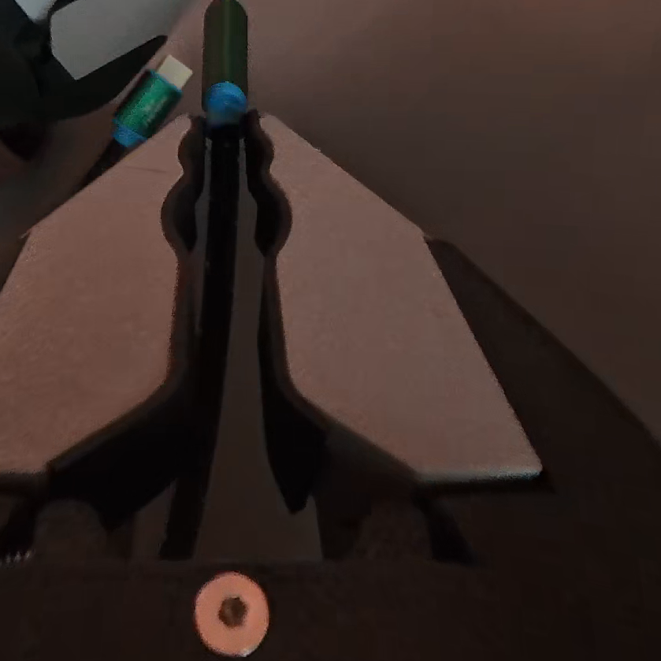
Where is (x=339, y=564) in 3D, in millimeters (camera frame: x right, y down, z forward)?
(0, 18, 60)

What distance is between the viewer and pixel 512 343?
0.284 feet

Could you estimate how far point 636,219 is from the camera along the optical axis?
0.174 metres

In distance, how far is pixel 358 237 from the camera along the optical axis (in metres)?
0.098

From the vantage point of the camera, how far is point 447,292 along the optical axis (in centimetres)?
9.1

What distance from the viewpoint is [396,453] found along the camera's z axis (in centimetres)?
7.3

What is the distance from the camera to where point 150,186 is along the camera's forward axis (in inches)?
3.98

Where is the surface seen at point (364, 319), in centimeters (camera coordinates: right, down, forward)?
(0.4, -0.3, 8.6)

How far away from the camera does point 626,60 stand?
0.188 m

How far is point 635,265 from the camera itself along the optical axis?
17.1 cm

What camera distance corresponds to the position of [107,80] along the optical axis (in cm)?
20.4
